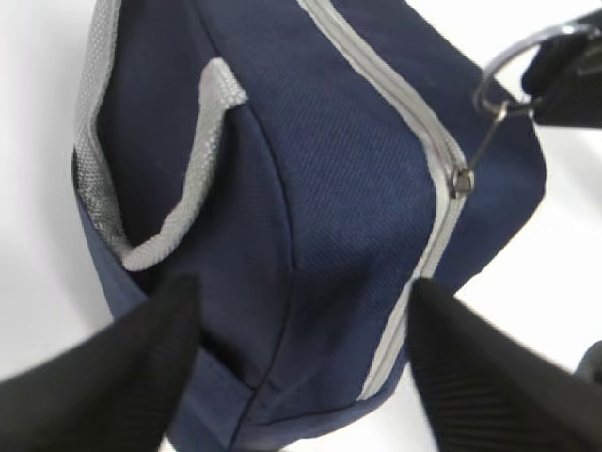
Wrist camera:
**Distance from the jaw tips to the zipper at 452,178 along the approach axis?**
roughly 4.0 centimeters

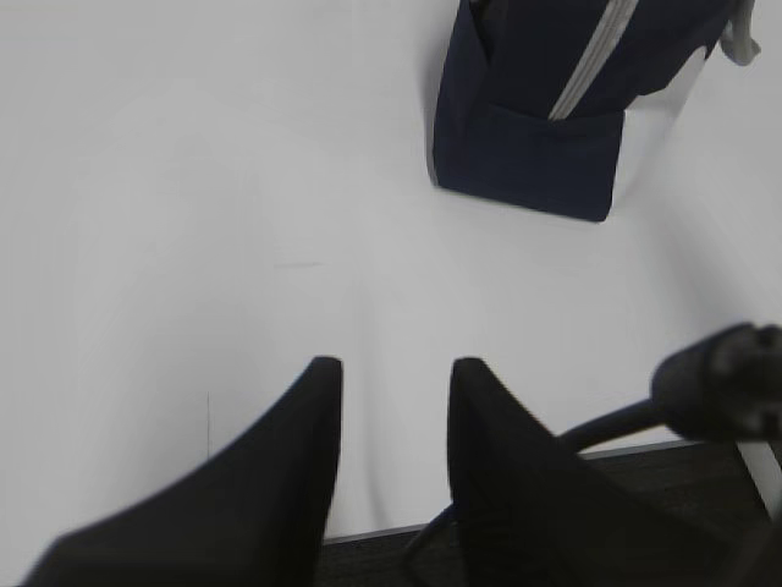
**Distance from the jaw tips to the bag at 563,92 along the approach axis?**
roughly 31.6 centimeters

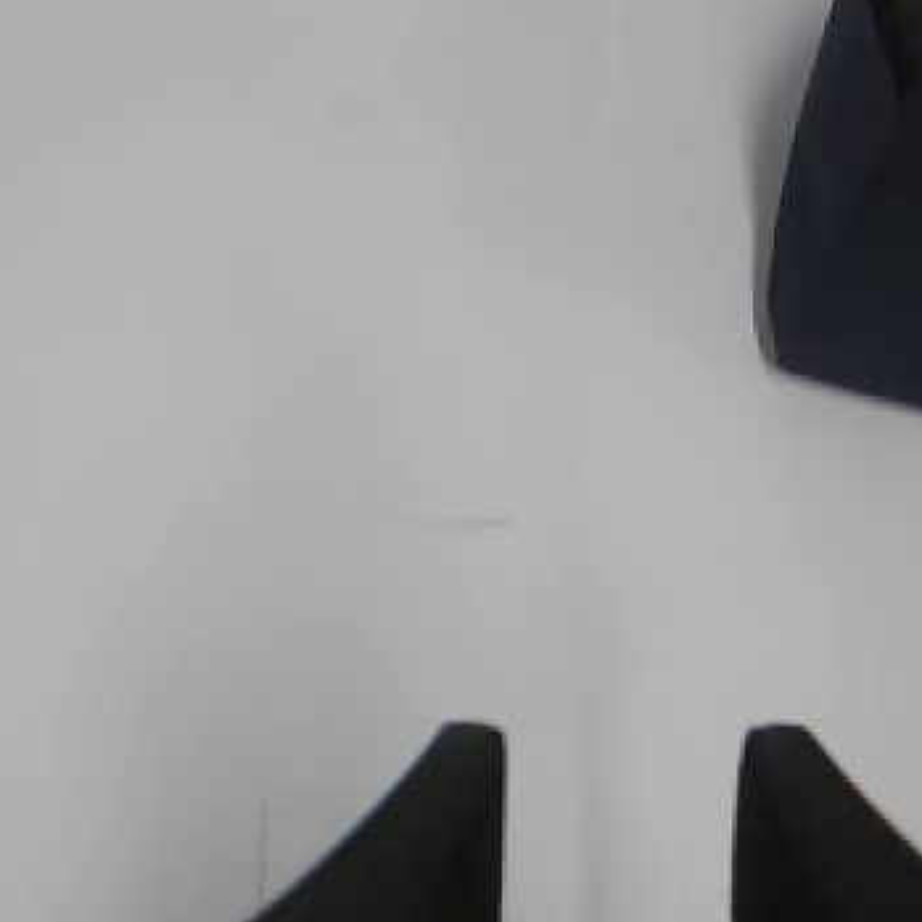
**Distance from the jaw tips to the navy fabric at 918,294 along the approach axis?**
roughly 35.3 centimeters

